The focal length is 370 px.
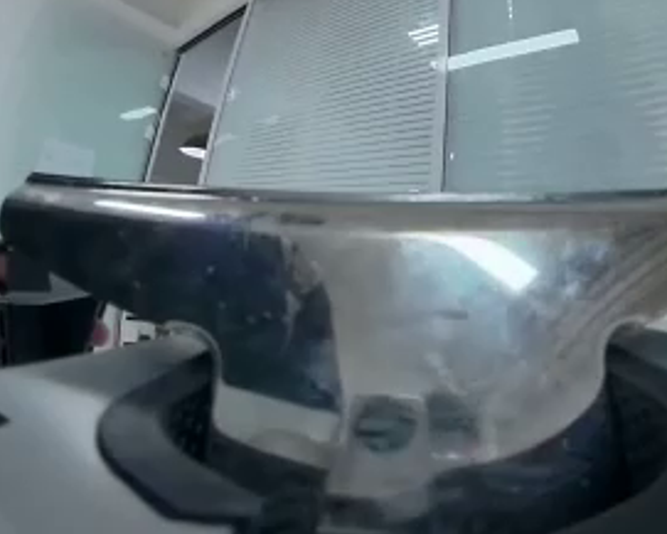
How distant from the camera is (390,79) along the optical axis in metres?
0.91

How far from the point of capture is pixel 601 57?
52.9 centimetres

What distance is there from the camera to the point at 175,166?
195.3 centimetres

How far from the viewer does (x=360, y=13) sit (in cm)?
101.3

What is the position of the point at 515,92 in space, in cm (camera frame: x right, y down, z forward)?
(38.5, -35.6, 66.3)

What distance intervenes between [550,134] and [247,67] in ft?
4.34

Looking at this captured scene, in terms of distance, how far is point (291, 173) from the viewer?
1.15 meters

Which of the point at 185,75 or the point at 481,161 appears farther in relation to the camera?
the point at 185,75

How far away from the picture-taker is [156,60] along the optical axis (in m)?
2.13

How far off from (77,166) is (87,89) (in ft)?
1.50

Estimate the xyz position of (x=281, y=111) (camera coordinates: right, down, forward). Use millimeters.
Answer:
(-197, -527, 1235)

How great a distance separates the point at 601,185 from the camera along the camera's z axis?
553mm

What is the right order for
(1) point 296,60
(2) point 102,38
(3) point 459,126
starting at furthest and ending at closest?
(2) point 102,38 > (1) point 296,60 > (3) point 459,126

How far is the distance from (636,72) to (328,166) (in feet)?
2.67

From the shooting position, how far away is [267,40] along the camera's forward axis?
1.38 m

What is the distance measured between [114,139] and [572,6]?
2401 mm

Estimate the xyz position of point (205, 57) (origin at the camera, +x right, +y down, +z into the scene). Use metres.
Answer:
(-0.808, -1.165, 1.949)

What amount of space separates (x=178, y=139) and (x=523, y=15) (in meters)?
1.88

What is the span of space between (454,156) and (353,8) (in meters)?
0.71

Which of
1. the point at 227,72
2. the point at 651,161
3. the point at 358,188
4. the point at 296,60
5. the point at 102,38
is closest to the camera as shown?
the point at 651,161

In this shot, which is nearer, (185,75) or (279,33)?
(279,33)

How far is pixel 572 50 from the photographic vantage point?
1.870ft
